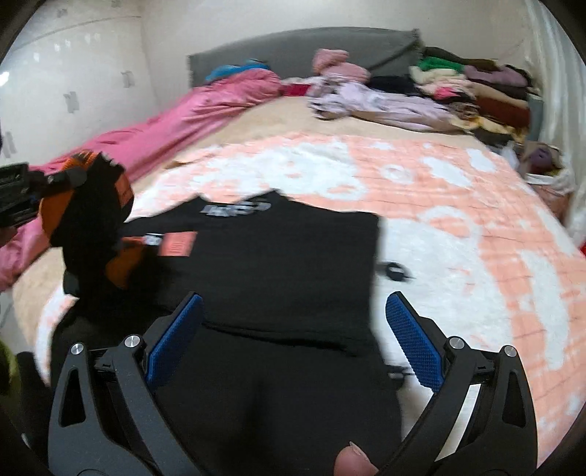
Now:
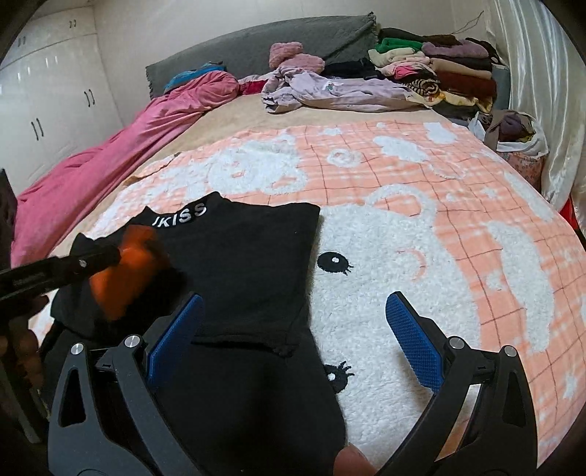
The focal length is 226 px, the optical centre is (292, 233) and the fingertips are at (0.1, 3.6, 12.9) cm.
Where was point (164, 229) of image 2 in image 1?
[220, 219]
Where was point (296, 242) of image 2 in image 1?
[362, 249]
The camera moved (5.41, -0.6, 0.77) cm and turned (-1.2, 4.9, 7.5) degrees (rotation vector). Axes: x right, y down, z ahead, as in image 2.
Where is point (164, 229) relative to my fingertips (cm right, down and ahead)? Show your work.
Match in image 1: (220, 219)
Lens distortion: too large to triangulate
Estimated depth ≈ 28.7 cm
Right of the camera ≈ -18.3 cm
Down from the camera ≈ -0.5 cm
Offset = (right, down, depth) - fingertips = (-18.3, -0.5, 28.7) - (0.1, 3.6, 12.9) = (-18.4, -4.1, 15.8) cm
If I closed now, would that point be between the fingertips? no
